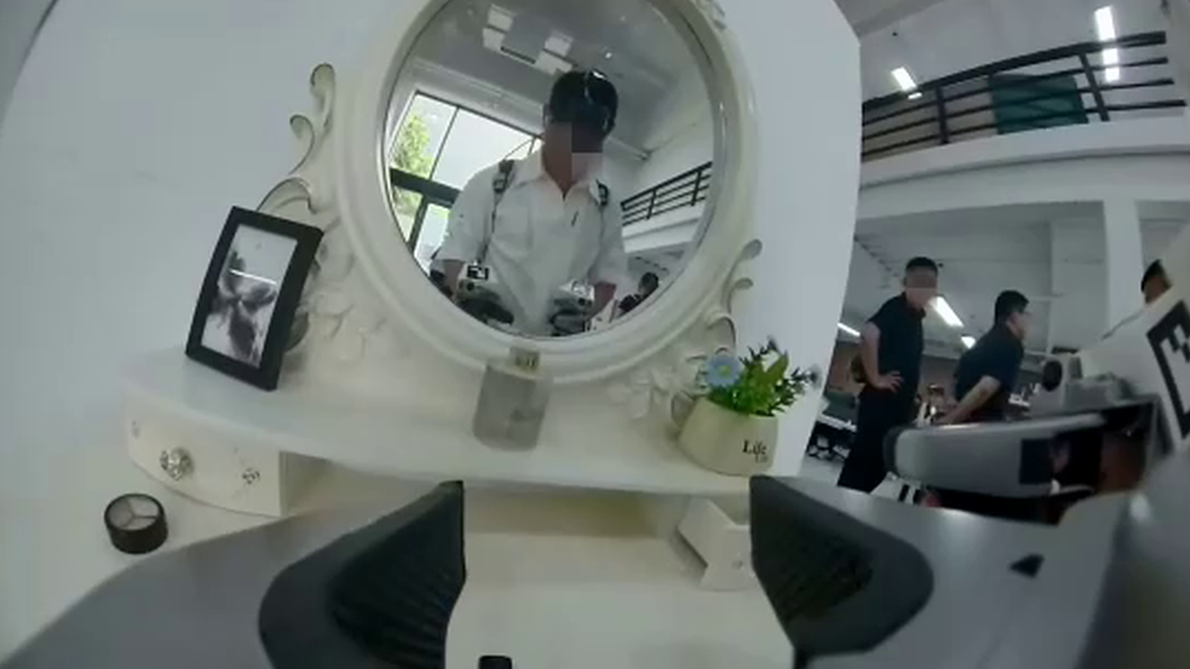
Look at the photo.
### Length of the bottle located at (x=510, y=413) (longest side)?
0.094 m

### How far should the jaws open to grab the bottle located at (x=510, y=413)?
0.064 m

